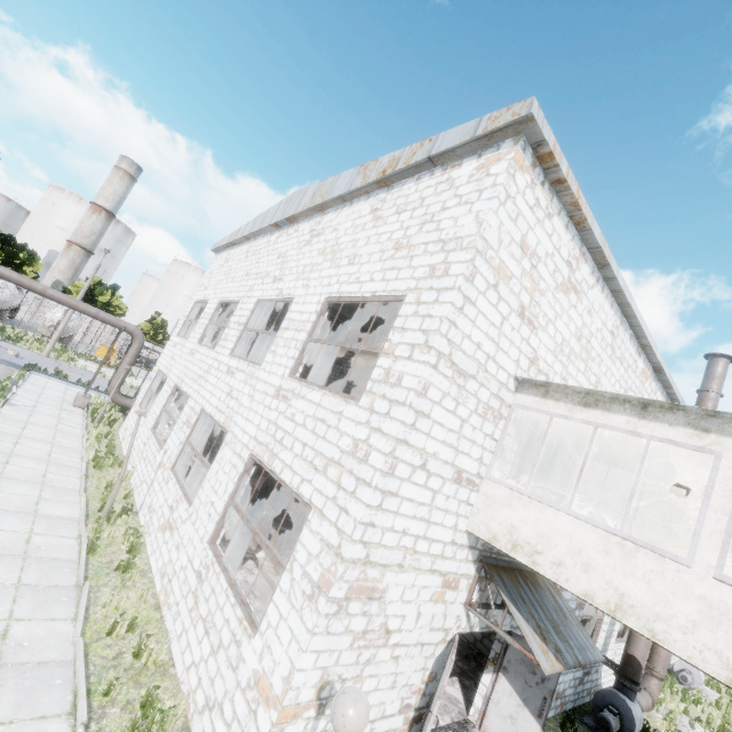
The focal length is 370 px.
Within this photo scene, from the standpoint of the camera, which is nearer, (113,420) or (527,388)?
(527,388)

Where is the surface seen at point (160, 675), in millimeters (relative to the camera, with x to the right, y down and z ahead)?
(-3653, 5504, 6512)

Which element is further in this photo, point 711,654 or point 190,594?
point 190,594

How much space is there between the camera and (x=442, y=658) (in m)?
6.88

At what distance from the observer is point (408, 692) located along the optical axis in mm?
6402

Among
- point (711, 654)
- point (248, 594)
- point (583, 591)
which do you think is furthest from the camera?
point (248, 594)

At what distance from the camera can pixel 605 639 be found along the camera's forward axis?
12961 mm

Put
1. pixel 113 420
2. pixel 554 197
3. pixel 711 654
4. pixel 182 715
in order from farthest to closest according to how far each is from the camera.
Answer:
1. pixel 113 420
2. pixel 554 197
3. pixel 182 715
4. pixel 711 654

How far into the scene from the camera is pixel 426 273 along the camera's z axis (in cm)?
646

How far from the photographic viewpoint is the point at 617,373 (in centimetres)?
1021

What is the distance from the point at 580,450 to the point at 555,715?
27.9 feet

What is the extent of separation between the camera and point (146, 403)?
1952 centimetres

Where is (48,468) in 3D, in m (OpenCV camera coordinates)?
(-10.50, 3.39, 12.11)

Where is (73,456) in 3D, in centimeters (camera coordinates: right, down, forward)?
(-1104, 344, 1383)

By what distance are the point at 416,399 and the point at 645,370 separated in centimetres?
1016

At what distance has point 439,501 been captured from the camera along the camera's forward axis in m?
6.20

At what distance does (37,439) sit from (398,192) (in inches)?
624

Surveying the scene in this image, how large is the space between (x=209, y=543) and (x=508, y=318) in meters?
7.68

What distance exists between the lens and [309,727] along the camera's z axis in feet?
16.8

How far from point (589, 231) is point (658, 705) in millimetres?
18737

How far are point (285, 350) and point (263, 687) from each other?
6.37m

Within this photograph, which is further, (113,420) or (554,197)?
(113,420)

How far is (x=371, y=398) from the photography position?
240 inches
